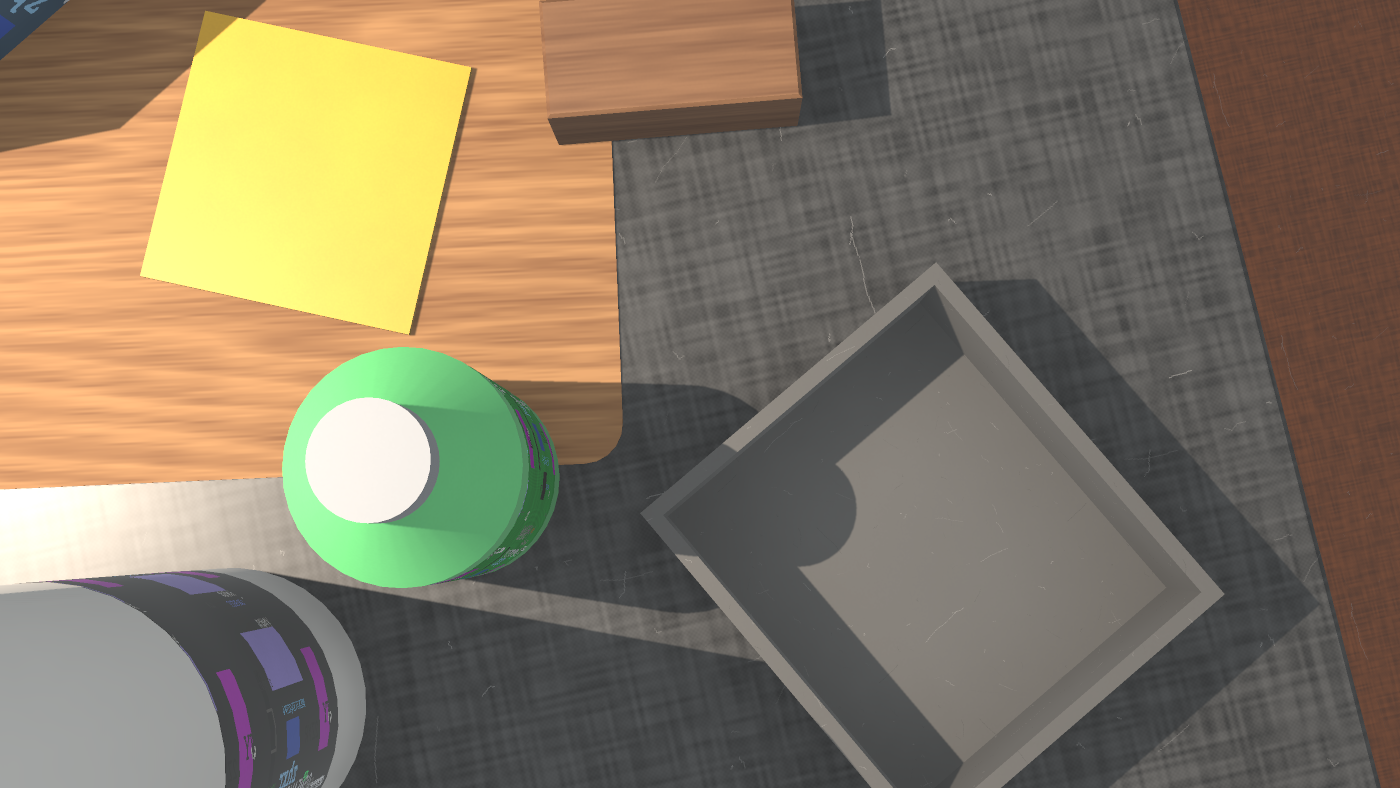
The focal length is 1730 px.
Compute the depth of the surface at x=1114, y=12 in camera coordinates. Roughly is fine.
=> about 56 centimetres
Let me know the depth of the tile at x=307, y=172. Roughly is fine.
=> about 56 centimetres
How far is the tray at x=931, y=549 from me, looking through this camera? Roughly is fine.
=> about 55 centimetres
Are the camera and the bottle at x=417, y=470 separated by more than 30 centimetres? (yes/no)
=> yes
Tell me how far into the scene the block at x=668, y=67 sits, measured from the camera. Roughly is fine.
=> about 53 centimetres
